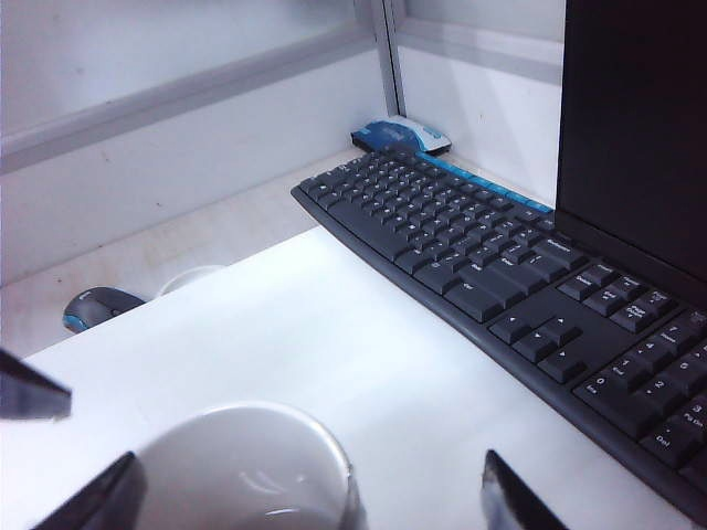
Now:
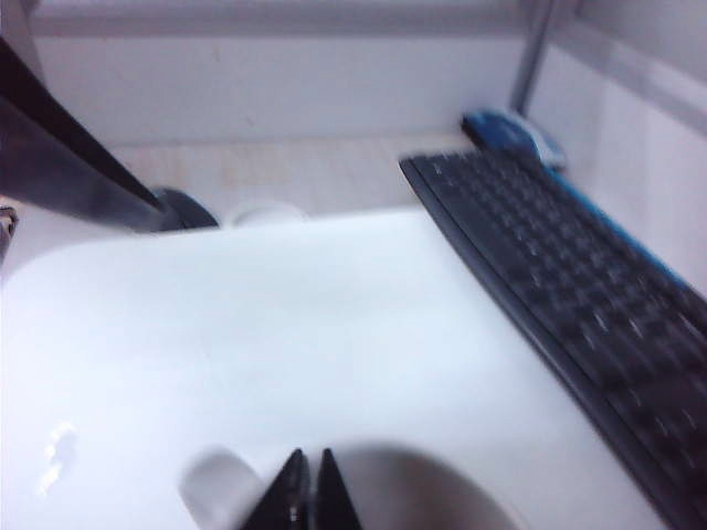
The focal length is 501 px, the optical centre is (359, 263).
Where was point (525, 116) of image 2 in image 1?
[404, 116]
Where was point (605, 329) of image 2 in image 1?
[479, 269]
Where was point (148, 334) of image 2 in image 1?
[88, 417]
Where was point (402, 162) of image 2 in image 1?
[292, 190]
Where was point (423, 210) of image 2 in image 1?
[320, 226]
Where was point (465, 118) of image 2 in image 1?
[352, 134]
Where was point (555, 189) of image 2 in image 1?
[424, 168]
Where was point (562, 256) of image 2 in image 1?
[437, 222]
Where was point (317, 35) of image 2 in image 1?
[190, 109]
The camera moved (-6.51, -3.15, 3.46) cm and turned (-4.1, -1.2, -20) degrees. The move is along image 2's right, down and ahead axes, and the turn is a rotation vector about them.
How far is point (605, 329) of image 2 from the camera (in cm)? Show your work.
Same point in image 1: (479, 269)
Lens distortion: small
Corrected for the turn = (479, 269) rotated by (4.1, 1.2, 20) degrees = (487, 276)
Disparity in x = 487 - 605 = -118 px
Pixels from centre = 487 - 359 = 128 px
Depth = (focal length * move right - pixels from centre * move ahead) / disparity = (501 * (-6.51) - 128 * 3.46) / (-118) = (-3261.51 - 442.88) / (-118) = -3704.39 / (-118) = 31.4 cm
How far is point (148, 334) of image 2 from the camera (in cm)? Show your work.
Same point in image 1: (88, 417)
Lens distortion: small
Corrected for the turn = (88, 417) rotated by (4.1, 1.2, 20) degrees = (75, 281)
Disparity in x = 75 - 148 = -73 px
Pixels from centre = 75 - 359 = -284 px
Depth = (focal length * move right - pixels from centre * move ahead) / disparity = (501 * (-6.51) - (-284) * 3.46) / (-73) = (-3261.51 - (-982.64)) / (-73) = -2278.87 / (-73) = 31.2 cm
